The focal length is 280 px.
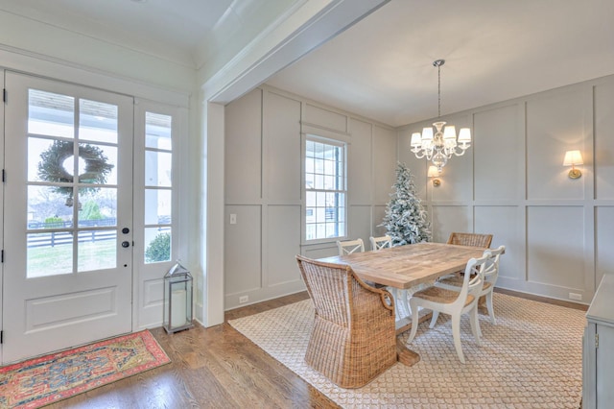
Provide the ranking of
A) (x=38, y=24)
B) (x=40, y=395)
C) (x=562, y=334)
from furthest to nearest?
(x=562, y=334)
(x=38, y=24)
(x=40, y=395)

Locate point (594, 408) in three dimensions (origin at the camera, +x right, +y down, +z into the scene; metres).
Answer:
(1.20, 0.85, 1.18)

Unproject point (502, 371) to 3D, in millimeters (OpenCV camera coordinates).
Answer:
(1535, 1309, 2213)

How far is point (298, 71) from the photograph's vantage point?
11.3ft

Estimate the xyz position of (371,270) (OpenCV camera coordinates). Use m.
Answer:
(0.55, 0.56, 2.38)

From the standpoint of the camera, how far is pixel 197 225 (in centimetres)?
324

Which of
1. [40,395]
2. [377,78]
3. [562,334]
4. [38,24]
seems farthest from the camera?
[377,78]

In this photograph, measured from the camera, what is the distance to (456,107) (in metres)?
4.69

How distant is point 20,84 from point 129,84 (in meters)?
0.80

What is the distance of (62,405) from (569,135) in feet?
19.8

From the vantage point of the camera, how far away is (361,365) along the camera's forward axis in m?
2.05

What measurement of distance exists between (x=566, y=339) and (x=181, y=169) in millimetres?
4276

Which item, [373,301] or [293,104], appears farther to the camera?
[293,104]

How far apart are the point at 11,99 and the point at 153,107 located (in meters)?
1.06

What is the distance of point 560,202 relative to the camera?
12.9ft

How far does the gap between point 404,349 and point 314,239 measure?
7.57ft

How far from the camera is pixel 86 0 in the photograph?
231 cm

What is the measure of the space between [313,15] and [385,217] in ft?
13.8

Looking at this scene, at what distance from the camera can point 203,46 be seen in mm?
2939

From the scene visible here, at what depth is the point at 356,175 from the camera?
202 inches

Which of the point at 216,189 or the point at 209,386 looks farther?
the point at 216,189

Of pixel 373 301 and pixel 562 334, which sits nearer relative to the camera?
pixel 373 301

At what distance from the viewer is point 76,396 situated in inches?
76.1
